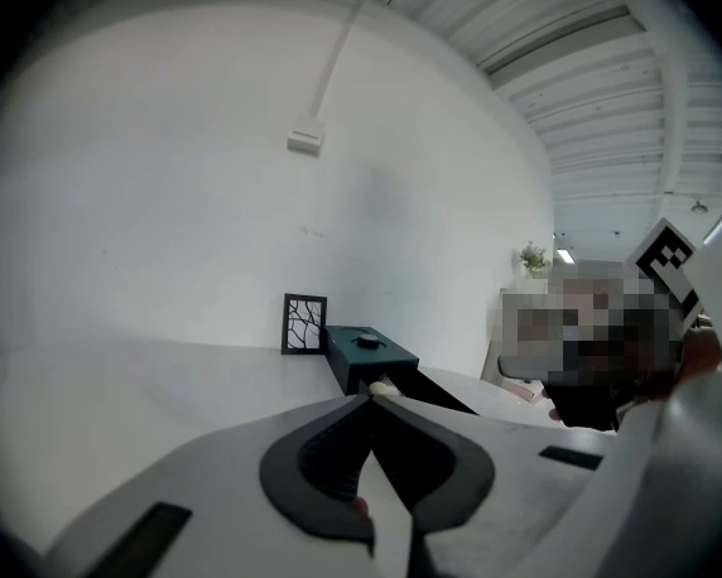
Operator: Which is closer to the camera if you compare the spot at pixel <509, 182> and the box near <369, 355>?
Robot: box near <369, 355>
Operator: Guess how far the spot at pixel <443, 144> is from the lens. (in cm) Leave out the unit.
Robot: 63.0
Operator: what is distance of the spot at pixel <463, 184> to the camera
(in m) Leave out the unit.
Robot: 0.683
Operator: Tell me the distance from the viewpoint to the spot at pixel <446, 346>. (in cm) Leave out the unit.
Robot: 70.2
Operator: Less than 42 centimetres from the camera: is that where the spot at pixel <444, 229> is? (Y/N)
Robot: N.
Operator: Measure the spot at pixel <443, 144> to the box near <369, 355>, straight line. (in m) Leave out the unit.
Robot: 0.826
